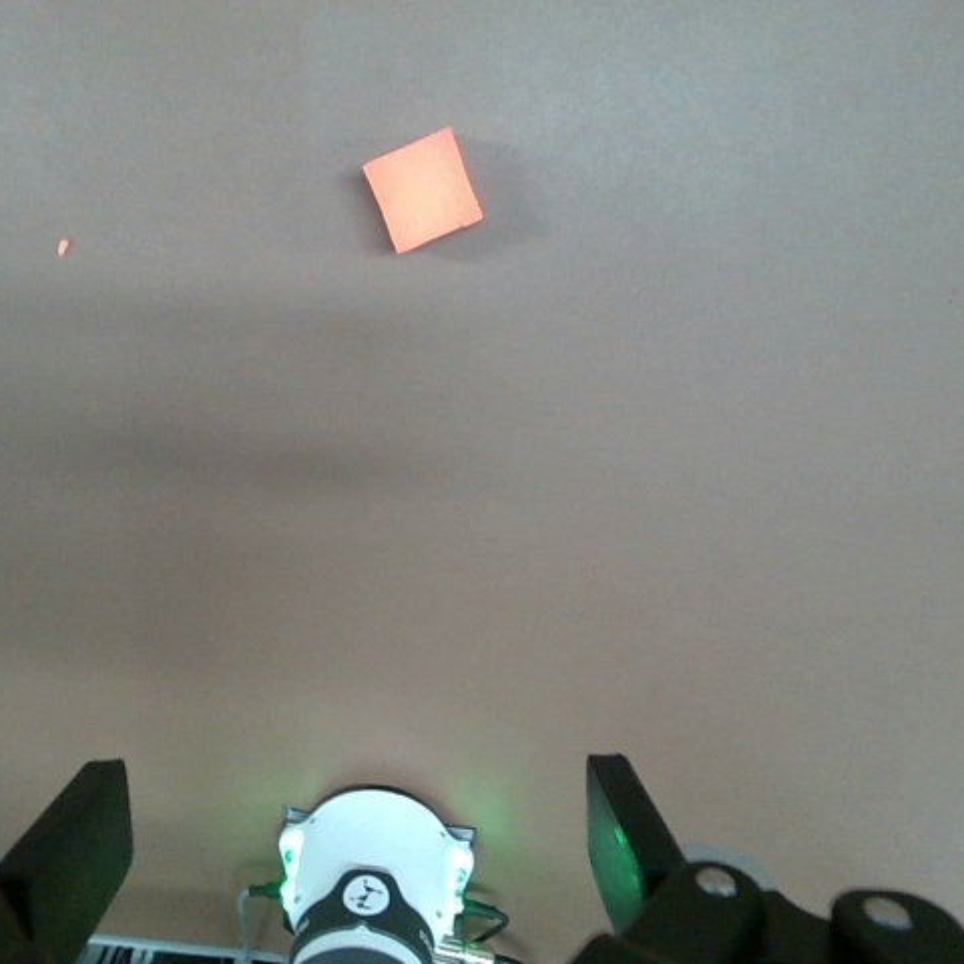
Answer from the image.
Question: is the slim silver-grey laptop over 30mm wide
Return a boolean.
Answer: The camera can't see the slim silver-grey laptop from here.

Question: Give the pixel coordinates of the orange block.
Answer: (422, 191)

